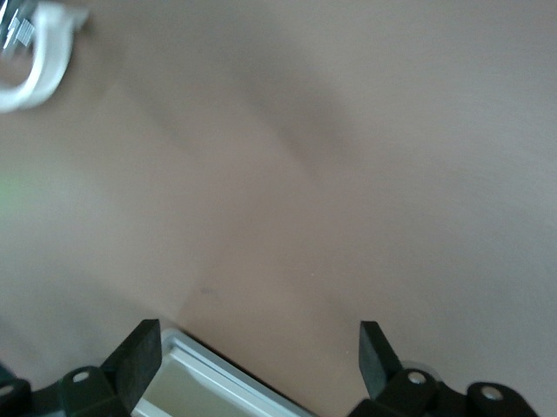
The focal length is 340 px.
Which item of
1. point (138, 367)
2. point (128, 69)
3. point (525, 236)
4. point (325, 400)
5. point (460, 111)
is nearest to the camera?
point (138, 367)

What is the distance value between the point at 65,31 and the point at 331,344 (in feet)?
1.20

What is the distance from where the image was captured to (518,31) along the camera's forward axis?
0.19 metres

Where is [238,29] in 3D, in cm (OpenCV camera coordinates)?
(-3.0, -13.0, 23.8)

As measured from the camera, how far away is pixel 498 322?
278 millimetres

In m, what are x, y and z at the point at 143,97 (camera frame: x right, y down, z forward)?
(-0.116, -0.097, 0.283)

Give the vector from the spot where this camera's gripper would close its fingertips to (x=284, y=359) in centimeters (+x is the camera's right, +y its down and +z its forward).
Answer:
(1.4, 10.1, 20.9)

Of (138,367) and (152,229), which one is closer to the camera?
(138,367)

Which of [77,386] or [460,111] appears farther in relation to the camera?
[460,111]

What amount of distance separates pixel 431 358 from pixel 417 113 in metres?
0.23

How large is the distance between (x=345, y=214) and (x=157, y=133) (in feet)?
0.58

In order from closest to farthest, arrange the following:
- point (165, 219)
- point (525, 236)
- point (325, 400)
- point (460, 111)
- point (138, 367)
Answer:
1. point (138, 367)
2. point (460, 111)
3. point (525, 236)
4. point (165, 219)
5. point (325, 400)

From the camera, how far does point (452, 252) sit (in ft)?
0.86

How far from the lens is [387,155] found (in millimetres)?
246

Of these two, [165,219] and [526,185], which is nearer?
[526,185]

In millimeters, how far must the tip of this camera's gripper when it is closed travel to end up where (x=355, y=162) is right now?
150

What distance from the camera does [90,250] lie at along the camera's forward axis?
38.7 cm

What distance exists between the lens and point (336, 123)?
0.25 m

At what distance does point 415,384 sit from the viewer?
0.329 feet

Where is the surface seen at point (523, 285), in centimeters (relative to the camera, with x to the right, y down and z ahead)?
(18.7, 5.7, 25.9)

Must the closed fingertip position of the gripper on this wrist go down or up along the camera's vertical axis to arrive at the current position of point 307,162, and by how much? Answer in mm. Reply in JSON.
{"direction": "up", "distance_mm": 101}

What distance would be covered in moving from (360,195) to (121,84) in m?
0.22

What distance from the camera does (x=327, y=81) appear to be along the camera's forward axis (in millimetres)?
236

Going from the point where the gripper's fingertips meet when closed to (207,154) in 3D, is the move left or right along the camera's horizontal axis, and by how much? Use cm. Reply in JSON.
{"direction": "left", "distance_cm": 5.3}

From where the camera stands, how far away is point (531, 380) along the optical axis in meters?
0.29

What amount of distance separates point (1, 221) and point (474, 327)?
53.4cm

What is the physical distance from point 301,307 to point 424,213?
0.490 ft
